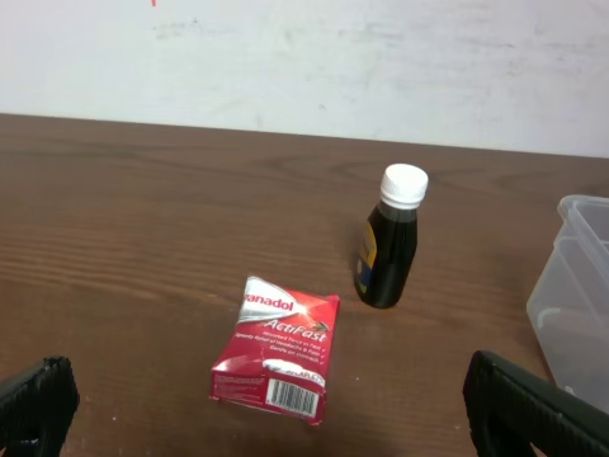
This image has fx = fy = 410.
If this picture were rotated 180 degrees, would the bottle at x=391, y=234 end up to the right or left of the red Panadol packet at x=270, y=370? left
With the origin at the bottle at x=391, y=234 and x increasing to the left in the image, is the red Panadol packet at x=270, y=370's x coordinate positive or negative? positive
Suppose the gripper picks items starting from the bottom of the frame and working up. Which of the bottle at x=391, y=234 or the red Panadol packet at x=270, y=370 does it pick second? the bottle
If the items were numbered upward starting from the bottom of the picture, which of the red Panadol packet at x=270, y=370 or the bottle at x=391, y=234 gets the larger number? the bottle
